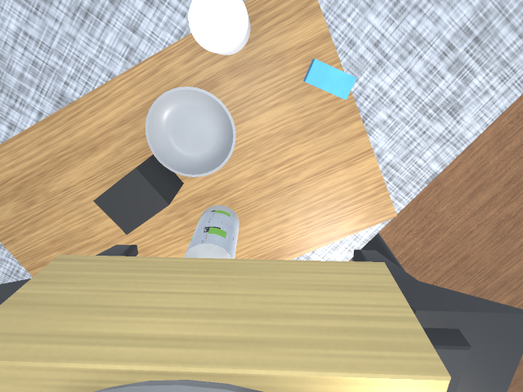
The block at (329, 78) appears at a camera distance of 32.2 cm.
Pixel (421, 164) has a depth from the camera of 37.7 cm.
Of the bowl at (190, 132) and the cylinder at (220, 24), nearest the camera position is the cylinder.
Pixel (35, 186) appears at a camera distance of 38.8 cm.
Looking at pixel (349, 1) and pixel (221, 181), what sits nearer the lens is pixel (349, 1).
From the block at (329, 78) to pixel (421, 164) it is 15.8 cm.
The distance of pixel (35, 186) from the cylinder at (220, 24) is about 30.3 cm.
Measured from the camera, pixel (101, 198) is 32.3 cm away.
